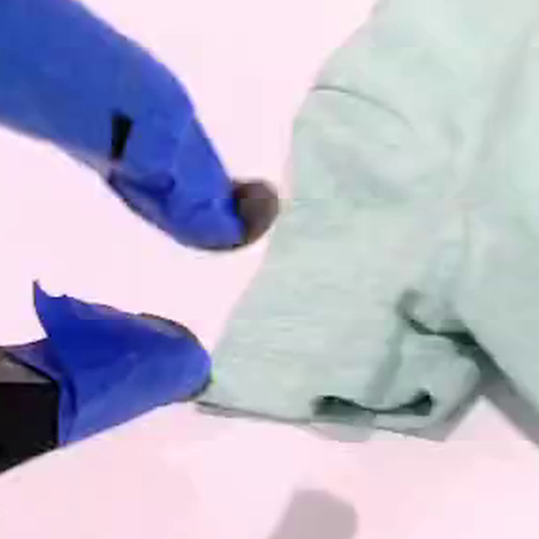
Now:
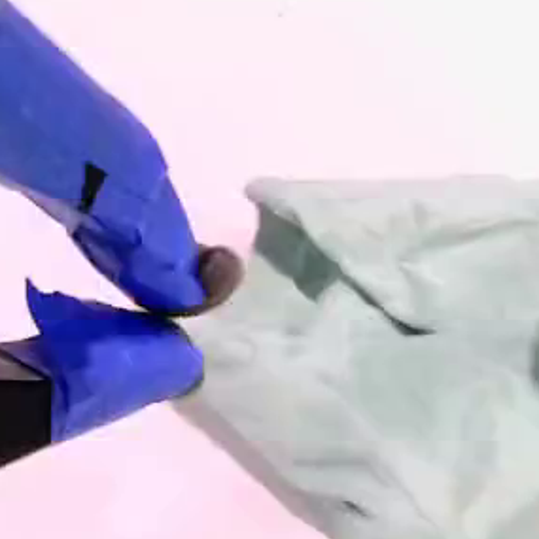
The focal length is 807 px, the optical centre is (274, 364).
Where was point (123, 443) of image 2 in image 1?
[235, 460]
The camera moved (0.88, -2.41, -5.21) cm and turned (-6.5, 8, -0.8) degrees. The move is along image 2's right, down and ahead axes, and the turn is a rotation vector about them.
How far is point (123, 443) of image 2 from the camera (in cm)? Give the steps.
In image 1: (235, 460)
Lens distortion: too large to triangulate
Depth ≈ 25.2 cm
